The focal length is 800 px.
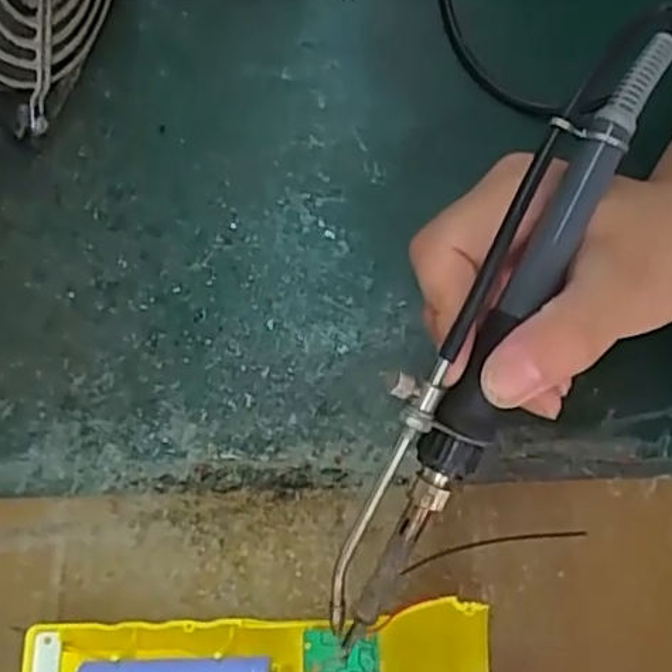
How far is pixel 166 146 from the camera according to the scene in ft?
1.170

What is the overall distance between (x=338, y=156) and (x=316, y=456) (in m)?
0.135

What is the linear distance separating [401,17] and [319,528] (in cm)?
23.8

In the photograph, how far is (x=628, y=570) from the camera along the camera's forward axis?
29.8cm

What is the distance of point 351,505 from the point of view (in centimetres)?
30.9

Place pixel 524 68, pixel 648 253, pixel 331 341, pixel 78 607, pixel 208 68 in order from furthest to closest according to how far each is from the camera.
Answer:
1. pixel 524 68
2. pixel 208 68
3. pixel 331 341
4. pixel 78 607
5. pixel 648 253

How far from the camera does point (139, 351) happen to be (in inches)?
13.08

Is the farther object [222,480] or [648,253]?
[222,480]

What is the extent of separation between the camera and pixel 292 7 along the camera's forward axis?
0.372m

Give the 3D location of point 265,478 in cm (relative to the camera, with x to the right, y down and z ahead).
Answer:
(-2.8, 5.6, 31.5)

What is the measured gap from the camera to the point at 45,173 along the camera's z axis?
0.351 m

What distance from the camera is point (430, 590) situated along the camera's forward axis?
0.298m

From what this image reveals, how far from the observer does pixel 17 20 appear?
1.005 ft

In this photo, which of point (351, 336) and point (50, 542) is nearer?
point (50, 542)

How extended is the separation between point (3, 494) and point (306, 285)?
0.145m

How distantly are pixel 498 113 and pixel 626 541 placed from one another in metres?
0.195

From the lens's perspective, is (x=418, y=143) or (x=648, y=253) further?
(x=418, y=143)

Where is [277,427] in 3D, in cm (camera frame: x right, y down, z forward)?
(-2.3, 3.7, 32.4)

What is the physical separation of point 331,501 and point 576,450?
0.101 metres

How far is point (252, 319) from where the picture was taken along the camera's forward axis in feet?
1.107

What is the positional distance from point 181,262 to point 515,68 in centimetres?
23.2

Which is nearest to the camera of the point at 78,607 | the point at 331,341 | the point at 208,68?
the point at 78,607

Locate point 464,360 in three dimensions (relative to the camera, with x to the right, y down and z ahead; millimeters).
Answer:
(40, 7, 244)
